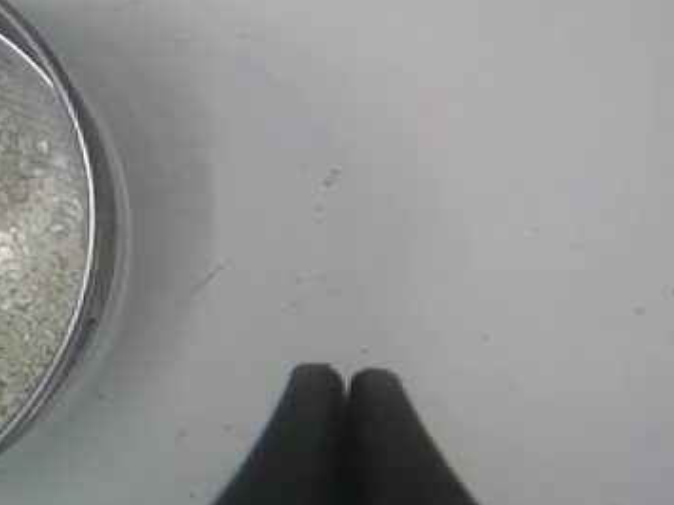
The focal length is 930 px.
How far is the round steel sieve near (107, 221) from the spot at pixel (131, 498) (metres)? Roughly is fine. ~0.11 meters
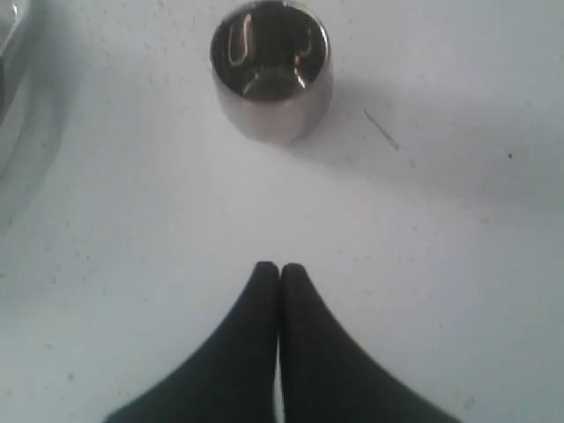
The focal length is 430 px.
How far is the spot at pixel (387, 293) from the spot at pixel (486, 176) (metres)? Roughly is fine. ~0.09 meters
